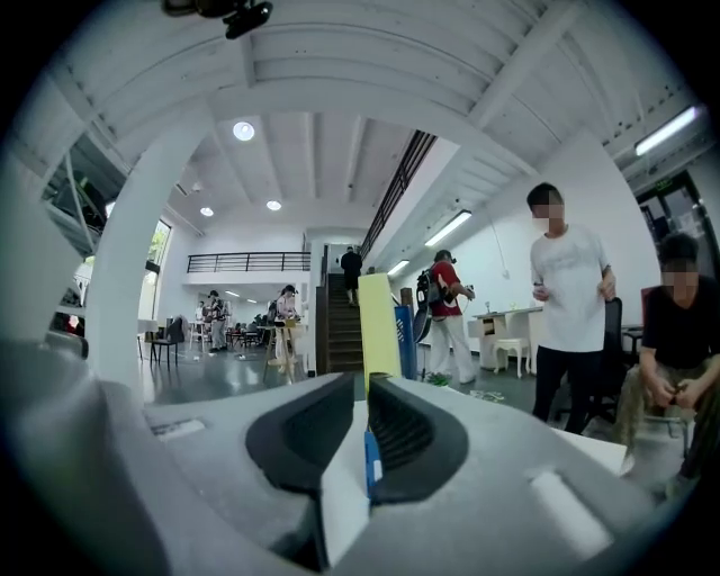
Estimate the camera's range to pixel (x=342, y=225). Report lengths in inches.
It's about 282.3 in away.
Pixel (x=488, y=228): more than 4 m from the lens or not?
no
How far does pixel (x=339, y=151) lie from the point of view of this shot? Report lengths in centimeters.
Around 482.6 cm.
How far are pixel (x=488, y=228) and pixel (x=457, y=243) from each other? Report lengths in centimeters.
Somewhere around 78.5 cm.
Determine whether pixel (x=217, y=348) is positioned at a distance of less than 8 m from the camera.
yes
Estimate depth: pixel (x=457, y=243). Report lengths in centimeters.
Maybe 305.5 cm.
